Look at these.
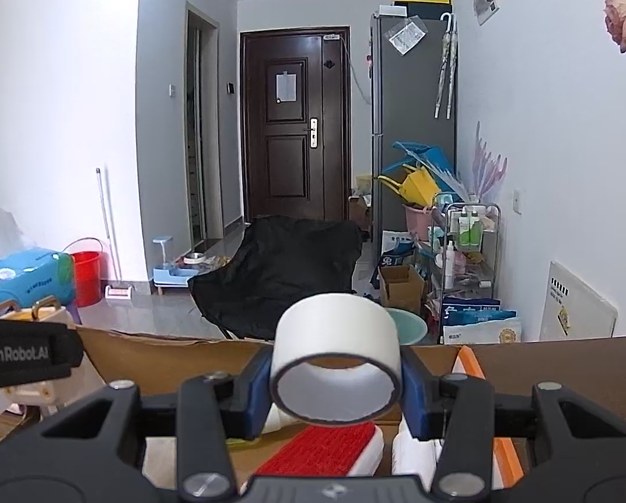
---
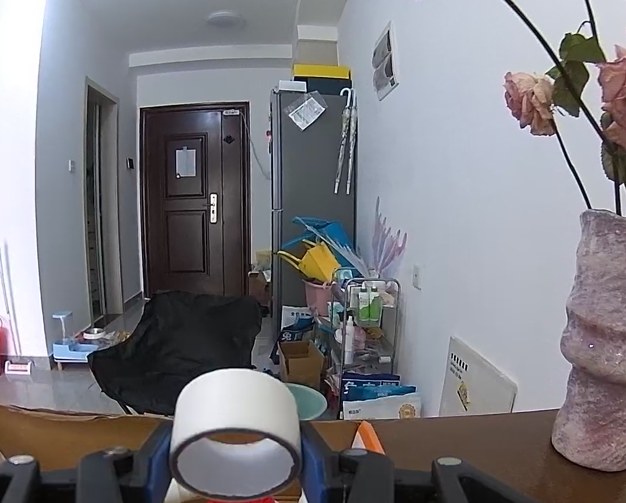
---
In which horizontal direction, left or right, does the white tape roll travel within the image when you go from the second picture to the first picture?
right
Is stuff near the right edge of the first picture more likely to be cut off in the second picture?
no
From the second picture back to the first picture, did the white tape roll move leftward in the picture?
no
